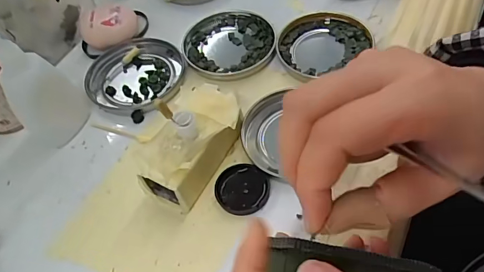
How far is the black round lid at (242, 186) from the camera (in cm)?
27.7
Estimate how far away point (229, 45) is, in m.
0.354
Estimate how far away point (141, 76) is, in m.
0.341
